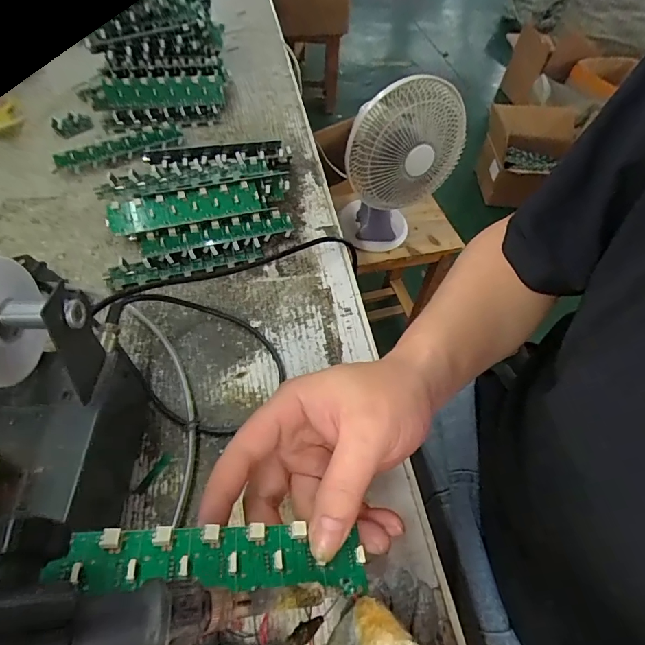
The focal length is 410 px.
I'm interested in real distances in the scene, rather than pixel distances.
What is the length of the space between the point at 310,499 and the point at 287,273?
218 millimetres

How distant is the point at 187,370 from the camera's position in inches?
12.78

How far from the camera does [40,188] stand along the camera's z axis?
446 mm

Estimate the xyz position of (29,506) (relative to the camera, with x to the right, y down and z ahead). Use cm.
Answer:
(-14.2, 8.9, 20.1)

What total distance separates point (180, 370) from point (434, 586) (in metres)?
0.23

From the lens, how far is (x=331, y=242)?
1.310ft

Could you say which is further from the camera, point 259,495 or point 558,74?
point 558,74

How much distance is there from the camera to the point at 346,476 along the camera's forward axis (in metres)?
0.19

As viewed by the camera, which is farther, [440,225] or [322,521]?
[440,225]

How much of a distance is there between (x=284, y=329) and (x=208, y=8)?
20.62 inches

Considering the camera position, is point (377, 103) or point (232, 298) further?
point (377, 103)

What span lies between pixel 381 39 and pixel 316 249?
2129mm

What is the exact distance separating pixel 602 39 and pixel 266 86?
189.4cm

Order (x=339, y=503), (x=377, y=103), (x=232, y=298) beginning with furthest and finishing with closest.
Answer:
(x=377, y=103) → (x=232, y=298) → (x=339, y=503)

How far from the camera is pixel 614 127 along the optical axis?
0.852 feet

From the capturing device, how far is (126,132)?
48.7cm

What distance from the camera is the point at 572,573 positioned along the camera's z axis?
30.5 cm

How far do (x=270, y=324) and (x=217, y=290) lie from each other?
0.06m

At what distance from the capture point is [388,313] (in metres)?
1.12

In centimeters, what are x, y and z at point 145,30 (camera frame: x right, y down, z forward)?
(-19.9, -32.9, 46.7)

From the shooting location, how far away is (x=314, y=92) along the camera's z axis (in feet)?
5.20

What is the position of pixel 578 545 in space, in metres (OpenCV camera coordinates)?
(0.186, 0.162, 0.301)

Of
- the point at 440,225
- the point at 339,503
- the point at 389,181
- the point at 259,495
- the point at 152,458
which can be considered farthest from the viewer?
the point at 440,225
